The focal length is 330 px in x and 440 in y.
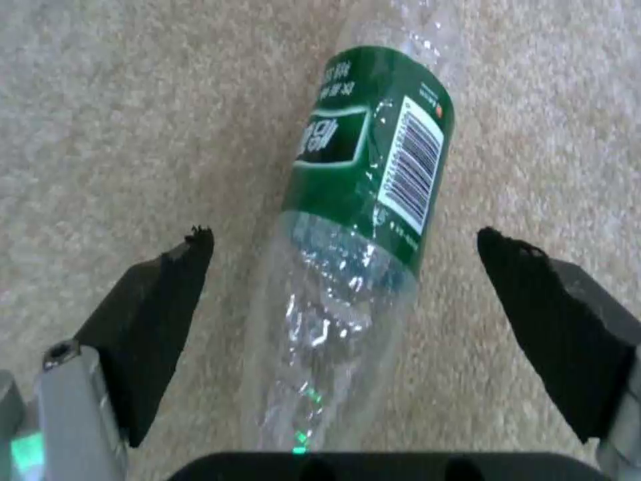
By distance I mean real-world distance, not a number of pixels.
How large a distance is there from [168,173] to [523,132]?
0.666ft

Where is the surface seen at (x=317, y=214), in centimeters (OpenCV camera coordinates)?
(-0.1, -0.7, 11.4)

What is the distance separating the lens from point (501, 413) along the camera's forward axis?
15.3cm

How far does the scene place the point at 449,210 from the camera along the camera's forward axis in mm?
176

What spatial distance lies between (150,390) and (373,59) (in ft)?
0.365

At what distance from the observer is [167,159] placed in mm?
162

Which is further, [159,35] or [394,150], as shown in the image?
[159,35]

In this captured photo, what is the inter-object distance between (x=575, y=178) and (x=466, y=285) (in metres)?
0.092

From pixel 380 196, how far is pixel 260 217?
0.232 ft

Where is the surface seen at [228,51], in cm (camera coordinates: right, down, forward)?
(-5.2, -8.0, 18.2)

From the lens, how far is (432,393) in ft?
0.496

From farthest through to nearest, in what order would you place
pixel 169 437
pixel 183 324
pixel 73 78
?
pixel 73 78 → pixel 169 437 → pixel 183 324

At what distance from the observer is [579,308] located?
0.081 metres

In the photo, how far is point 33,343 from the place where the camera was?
13.6 centimetres

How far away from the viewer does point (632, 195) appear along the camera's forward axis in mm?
193

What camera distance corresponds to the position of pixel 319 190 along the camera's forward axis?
11.6 centimetres

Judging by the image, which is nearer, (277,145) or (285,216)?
(285,216)

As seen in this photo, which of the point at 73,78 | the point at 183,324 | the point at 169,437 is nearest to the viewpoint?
the point at 183,324

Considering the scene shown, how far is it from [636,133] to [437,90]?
0.568ft

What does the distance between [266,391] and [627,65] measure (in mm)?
281

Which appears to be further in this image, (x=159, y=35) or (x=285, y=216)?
(x=159, y=35)

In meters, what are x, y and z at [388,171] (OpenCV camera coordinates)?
(0.024, -0.018, 0.113)

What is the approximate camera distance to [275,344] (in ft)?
0.370
